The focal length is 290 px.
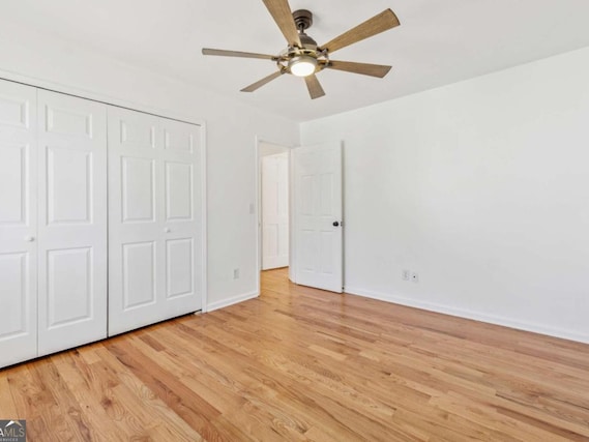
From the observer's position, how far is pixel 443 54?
2.52 m

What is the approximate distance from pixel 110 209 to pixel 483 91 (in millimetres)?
3716

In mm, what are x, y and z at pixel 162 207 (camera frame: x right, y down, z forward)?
(-1311, -133, 2880)

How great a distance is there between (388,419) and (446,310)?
77.8 inches

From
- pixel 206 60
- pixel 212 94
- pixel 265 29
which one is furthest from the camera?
pixel 212 94

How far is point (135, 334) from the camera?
2.65 metres

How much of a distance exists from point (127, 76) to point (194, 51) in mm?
707

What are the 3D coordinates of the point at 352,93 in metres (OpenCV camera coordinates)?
(0.66, -1.44, 3.33)

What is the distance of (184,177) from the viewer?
304cm

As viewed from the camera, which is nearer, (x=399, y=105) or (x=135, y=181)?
(x=135, y=181)

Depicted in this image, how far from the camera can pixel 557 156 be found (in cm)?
261

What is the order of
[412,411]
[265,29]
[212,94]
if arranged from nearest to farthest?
[412,411]
[265,29]
[212,94]

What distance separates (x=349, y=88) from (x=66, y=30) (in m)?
2.50

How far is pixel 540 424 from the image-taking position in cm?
157

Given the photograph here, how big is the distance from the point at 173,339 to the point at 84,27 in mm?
2528

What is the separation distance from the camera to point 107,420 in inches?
62.1

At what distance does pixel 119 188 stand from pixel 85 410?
1.69 meters

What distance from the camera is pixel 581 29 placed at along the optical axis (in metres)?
2.21

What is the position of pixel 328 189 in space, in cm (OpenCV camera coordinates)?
(47, -43, 405)

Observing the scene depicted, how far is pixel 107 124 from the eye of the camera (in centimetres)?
250

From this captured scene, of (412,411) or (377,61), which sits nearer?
(412,411)

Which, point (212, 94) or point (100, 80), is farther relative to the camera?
point (212, 94)

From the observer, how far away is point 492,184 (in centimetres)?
293
